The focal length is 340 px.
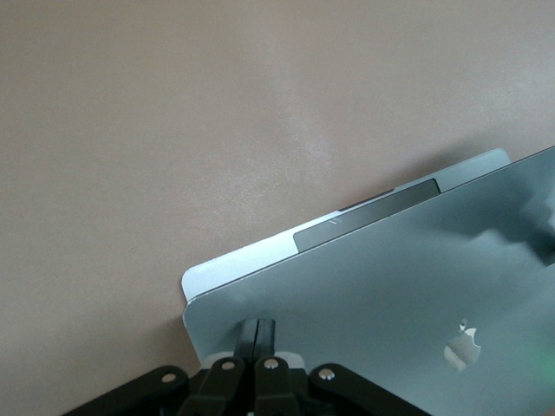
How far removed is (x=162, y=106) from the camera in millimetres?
243

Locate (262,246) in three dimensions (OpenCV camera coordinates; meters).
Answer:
(-0.013, 0.025, 0.238)

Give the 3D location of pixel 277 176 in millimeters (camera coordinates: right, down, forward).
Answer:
(-2, -27, 255)

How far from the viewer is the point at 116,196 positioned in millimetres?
226

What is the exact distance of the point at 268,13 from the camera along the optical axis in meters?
0.275

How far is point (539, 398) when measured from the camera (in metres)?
0.218

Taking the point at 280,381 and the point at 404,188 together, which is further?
the point at 404,188

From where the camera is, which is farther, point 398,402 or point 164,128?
point 164,128

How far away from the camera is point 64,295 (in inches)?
8.28

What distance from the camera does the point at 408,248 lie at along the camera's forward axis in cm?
17.8

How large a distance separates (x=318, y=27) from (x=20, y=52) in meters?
0.222

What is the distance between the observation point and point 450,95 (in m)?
0.306

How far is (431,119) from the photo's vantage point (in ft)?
0.974

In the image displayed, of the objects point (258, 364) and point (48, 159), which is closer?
point (258, 364)

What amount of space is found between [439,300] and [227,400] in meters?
0.139

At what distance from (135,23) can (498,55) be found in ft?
1.091

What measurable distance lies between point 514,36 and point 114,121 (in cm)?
38.5

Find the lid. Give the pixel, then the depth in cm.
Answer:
(390, 285), 17.6 cm
